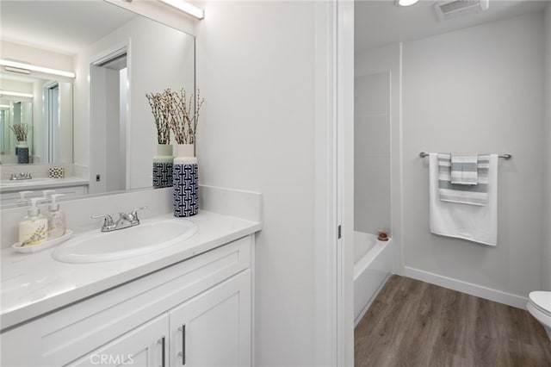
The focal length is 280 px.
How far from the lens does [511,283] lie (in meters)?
2.20

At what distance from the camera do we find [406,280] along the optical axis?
2.62m

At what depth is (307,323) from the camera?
115cm

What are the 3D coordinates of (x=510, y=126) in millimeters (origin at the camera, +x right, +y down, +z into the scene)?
(1830, -445, 2139)

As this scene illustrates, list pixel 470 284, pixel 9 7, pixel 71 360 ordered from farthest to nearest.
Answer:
pixel 470 284 > pixel 9 7 > pixel 71 360

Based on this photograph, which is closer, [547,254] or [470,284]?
[547,254]

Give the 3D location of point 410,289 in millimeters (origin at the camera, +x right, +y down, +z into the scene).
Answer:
(1194, 942, 2439)

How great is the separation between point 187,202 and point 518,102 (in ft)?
8.22

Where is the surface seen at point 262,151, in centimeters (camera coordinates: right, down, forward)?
(-6, -15, 126)

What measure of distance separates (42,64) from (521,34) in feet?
9.88

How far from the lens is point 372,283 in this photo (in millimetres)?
2229

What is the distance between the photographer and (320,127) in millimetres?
1062

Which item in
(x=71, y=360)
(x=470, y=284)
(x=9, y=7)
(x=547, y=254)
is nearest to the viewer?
(x=71, y=360)

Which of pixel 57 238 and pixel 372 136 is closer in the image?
pixel 57 238

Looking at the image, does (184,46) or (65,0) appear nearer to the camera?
(65,0)

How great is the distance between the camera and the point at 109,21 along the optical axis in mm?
1271

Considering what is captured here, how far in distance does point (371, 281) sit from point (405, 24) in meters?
2.08

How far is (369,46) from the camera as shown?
2.66 meters

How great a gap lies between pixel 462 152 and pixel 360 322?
5.40 ft

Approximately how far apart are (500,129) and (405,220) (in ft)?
3.49

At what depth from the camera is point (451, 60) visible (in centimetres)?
236

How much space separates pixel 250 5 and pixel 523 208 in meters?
2.43

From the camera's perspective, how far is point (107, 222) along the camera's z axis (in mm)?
1177
